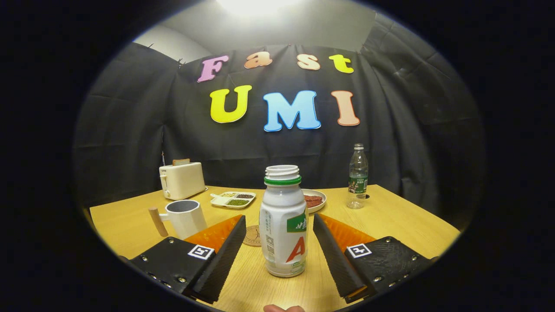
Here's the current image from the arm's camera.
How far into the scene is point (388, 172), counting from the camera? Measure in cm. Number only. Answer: 69.1
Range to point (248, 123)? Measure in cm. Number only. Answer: 77.0
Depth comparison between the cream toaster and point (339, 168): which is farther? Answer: point (339, 168)
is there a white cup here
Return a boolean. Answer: true
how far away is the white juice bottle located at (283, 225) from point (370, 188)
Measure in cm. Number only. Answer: 61.2
